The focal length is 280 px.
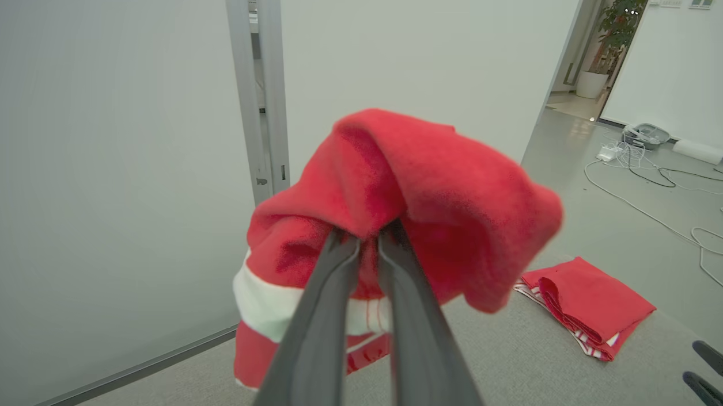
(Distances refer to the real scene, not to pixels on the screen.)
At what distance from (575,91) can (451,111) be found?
4.880m

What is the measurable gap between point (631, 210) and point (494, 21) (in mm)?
1547

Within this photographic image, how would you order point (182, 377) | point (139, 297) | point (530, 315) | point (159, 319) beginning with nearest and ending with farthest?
point (182, 377), point (530, 315), point (139, 297), point (159, 319)

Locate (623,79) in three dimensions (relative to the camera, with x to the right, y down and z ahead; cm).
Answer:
(280.6, -132.1, 286.2)

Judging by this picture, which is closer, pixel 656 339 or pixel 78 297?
pixel 656 339

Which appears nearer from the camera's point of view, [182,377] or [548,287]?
[182,377]

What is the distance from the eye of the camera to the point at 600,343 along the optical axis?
0.410m

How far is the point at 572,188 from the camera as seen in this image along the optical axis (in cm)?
174.8

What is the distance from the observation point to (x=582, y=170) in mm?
1989

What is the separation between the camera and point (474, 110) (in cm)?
83.7

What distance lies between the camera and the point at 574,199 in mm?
1641

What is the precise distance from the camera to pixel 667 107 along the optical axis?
8.315 ft

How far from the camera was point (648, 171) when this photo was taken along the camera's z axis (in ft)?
6.653

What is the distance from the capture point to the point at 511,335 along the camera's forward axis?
0.428m

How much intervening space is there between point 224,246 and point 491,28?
0.850m

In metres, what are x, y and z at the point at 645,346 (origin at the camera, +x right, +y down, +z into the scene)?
(0.455, 0.232, 0.434)

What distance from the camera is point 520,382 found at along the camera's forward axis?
0.367m

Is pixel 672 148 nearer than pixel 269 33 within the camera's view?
No

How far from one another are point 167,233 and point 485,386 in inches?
22.78

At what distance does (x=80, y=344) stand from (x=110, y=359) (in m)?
0.079

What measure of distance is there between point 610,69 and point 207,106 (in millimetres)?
5266

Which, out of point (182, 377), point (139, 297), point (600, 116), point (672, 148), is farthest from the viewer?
point (600, 116)

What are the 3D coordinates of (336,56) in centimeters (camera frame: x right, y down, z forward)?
(-4.9, -28.7, 53.7)
